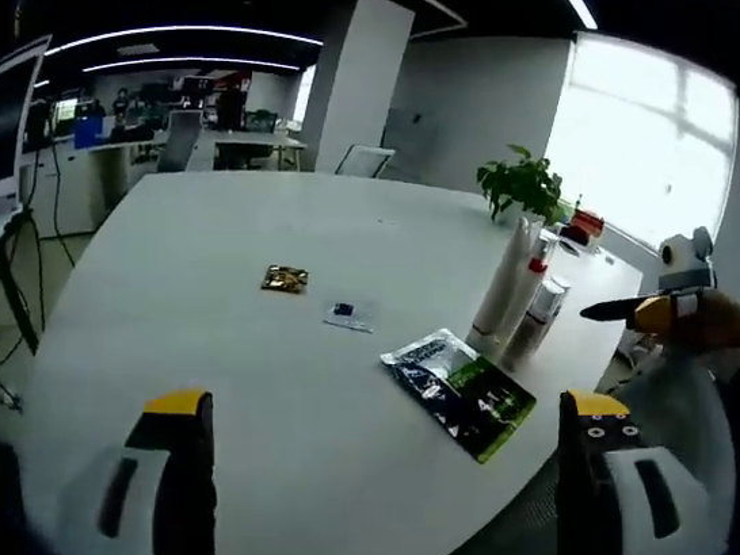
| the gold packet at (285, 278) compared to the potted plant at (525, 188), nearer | The gold packet. |
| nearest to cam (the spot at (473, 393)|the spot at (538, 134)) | The spot at (473, 393). |
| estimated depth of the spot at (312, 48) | 432 centimeters. |
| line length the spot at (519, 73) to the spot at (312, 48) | 437 centimeters. |
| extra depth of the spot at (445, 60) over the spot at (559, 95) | 90 centimeters. |
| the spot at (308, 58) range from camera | 466 centimeters. |
